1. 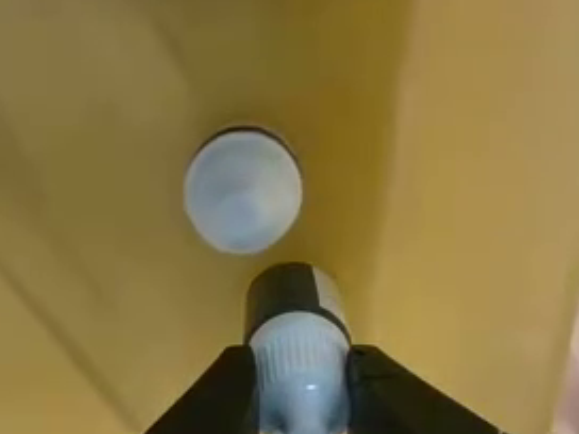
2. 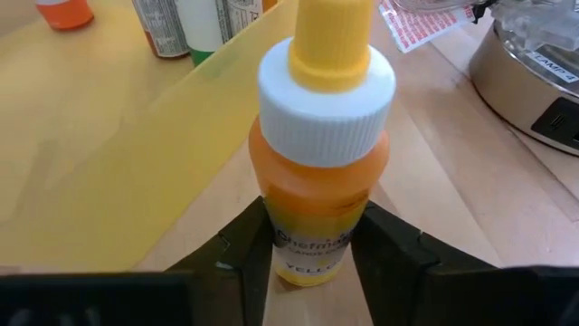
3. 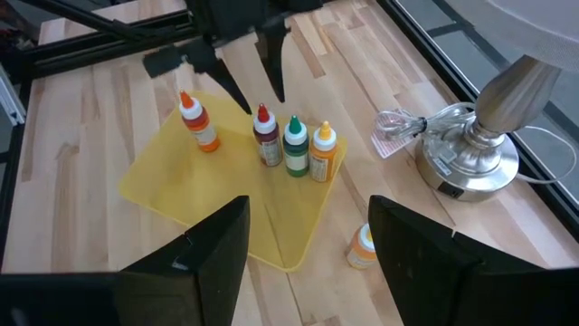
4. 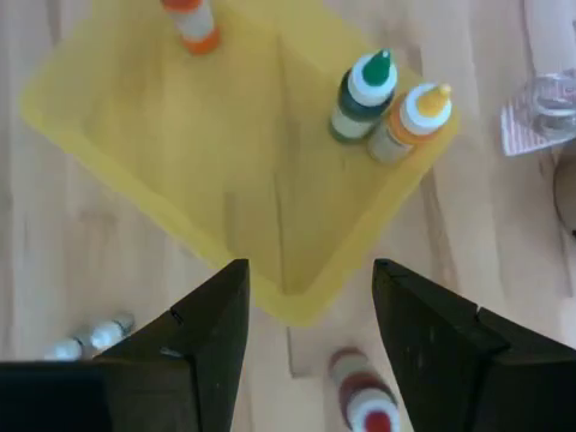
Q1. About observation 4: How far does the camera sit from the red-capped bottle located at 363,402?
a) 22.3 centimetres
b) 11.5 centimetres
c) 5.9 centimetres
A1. a

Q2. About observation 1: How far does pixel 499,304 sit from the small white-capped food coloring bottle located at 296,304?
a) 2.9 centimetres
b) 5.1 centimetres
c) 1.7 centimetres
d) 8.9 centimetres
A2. b

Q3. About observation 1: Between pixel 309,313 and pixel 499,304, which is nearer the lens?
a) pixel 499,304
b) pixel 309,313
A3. b

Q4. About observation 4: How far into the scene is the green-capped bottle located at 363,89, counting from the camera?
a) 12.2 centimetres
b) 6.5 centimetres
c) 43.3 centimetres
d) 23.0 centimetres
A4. d

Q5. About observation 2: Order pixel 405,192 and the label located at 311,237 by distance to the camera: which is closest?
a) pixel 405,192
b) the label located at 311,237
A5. b

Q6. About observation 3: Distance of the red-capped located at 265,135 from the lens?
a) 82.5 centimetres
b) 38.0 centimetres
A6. b

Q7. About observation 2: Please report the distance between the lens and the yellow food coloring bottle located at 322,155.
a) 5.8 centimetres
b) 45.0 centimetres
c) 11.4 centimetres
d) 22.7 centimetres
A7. a

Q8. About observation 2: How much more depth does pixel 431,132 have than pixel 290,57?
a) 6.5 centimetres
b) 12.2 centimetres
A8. b

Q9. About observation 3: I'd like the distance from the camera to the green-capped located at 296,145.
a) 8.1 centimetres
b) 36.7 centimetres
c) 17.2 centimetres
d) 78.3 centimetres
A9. b

